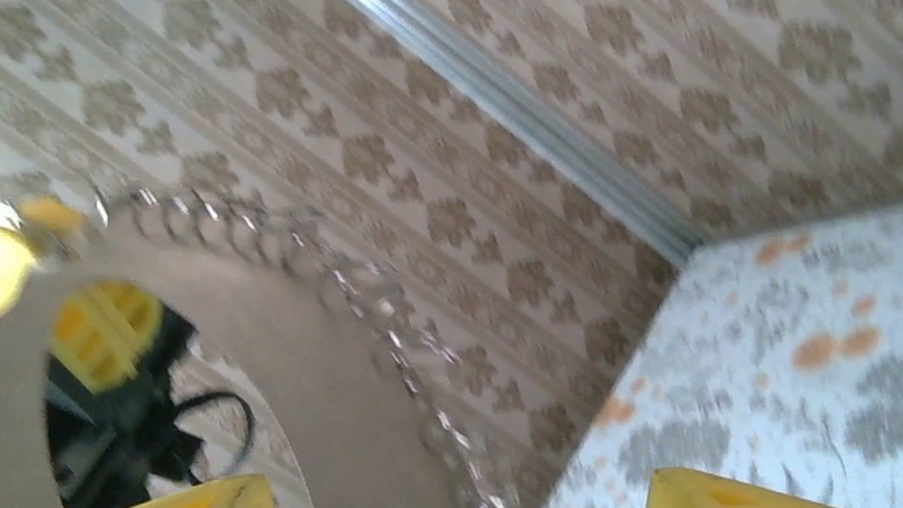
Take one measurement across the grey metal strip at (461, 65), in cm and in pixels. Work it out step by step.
Actual size ≈ 5.7 cm
Edges: (449, 80), (477, 46)
Apparent size = √((477 - 449)² + (80 - 46)²) = 44 px
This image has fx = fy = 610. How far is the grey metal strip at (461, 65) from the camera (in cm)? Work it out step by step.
Distance from the camera = focal length · actual size / apparent size = 610 · 5.7 / 44 = 79.0 cm
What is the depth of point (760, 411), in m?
0.532
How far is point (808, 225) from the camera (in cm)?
64.5
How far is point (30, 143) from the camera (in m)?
0.690
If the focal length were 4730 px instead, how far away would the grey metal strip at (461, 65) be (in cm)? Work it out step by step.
Distance from the camera = focal length · actual size / apparent size = 4730 · 5.7 / 44 = 612.8 cm
